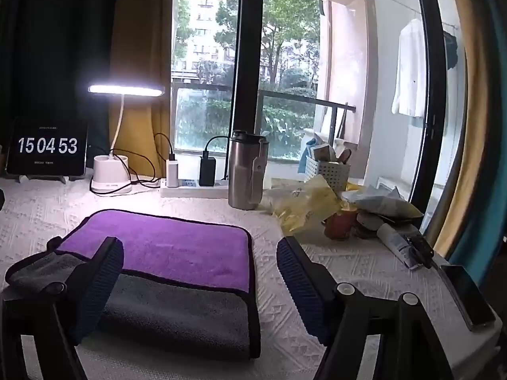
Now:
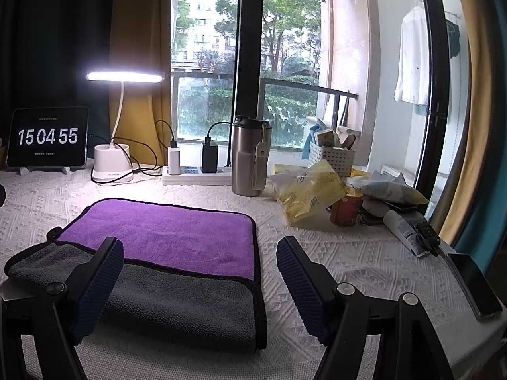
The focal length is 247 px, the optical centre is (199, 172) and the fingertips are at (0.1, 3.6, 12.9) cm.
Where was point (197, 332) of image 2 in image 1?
[194, 341]
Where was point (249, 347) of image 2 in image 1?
[243, 356]
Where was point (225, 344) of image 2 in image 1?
[220, 353]
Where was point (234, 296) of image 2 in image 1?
[230, 307]
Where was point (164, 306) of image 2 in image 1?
[161, 316]
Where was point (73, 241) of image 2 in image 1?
[73, 251]
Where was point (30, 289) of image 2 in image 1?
[30, 294]
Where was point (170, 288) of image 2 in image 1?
[168, 299]
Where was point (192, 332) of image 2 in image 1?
[189, 341]
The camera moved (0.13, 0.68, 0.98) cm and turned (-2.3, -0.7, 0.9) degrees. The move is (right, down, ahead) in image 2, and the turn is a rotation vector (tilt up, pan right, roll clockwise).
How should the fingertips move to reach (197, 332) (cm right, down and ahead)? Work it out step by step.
Same point in image 1: (194, 341)
Lens distortion: too large to triangulate
Depth by eye ≈ 18.2 cm
Right of the camera ≈ -0.2 cm
Down from the camera ≈ 13.9 cm
From the fingertips = (right, down, depth) - fingertips = (-0.2, 13.9, 18.2) - (0.1, 3.6, 12.9) = (-0.3, 10.3, 5.3) cm
Between the fingers? no
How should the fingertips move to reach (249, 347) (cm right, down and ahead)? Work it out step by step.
Same point in image 1: (243, 356)
Lens distortion: too large to triangulate
Depth by eye ≈ 17.3 cm
Right of the camera ≈ 4.3 cm
Down from the camera ≈ 15.4 cm
From the fingertips = (right, down, depth) - fingertips = (4.3, 15.4, 17.3) - (0.1, 3.6, 12.9) = (4.2, 11.8, 4.4) cm
Between the fingers? no
